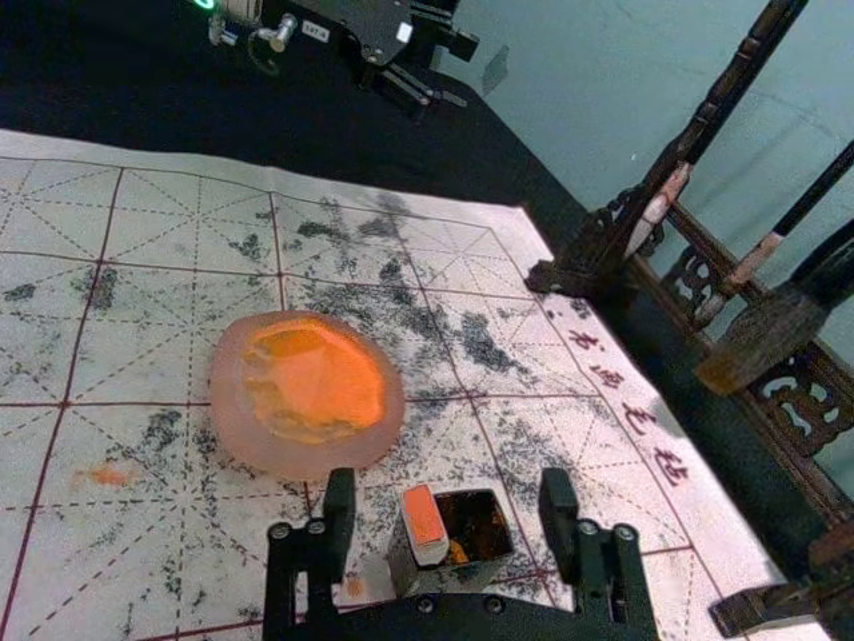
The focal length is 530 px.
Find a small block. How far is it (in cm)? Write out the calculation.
Pixel: (424, 522)
Edges: (413, 486), (436, 564)
Span in the image = √((436 - 413)² + (564 - 486)²) = 81 px
Real span ≈ 2.6 cm
Distance from the camera = focal length × real span / span in the image = 530 × 2.6 / 81 = 17.0 cm
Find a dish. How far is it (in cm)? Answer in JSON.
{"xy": [234, 421], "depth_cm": 23.1}
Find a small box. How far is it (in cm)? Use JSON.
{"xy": [461, 578], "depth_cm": 19.1}
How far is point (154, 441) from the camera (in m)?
0.223
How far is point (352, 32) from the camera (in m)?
0.340
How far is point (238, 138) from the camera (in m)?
0.446
